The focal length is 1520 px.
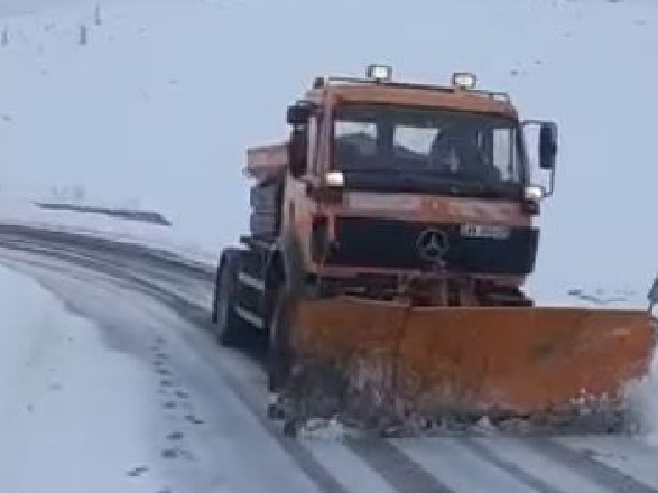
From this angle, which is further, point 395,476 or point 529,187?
point 529,187

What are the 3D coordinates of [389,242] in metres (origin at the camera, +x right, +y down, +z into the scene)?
(0.44, -0.03, 10.95)

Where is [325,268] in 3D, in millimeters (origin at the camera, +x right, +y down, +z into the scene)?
(-25, 160, 11094)

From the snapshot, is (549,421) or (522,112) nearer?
(549,421)

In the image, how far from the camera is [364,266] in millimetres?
11015

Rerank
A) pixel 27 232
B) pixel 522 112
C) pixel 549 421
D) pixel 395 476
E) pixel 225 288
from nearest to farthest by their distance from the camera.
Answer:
pixel 395 476 < pixel 549 421 < pixel 225 288 < pixel 27 232 < pixel 522 112

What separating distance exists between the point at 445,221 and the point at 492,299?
0.74 metres

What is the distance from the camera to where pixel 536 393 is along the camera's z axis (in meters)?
10.4

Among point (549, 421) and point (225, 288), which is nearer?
point (549, 421)

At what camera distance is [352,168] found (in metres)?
11.3

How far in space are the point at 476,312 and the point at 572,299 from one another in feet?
29.5

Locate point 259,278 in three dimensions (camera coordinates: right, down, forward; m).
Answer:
(-0.60, 0.27, 13.03)

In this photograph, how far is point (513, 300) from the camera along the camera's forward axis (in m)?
11.3

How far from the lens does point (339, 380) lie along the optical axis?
10.1 metres

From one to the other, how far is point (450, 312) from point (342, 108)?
2150mm

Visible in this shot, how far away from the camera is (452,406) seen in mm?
10248

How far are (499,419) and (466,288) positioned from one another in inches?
48.2

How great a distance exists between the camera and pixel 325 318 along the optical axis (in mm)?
10070

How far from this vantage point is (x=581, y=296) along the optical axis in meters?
19.5

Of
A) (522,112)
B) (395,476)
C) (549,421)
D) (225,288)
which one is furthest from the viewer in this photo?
(522,112)

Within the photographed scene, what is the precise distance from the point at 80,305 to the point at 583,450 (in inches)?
346

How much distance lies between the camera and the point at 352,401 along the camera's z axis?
10078 millimetres

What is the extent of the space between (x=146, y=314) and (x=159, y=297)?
168 cm
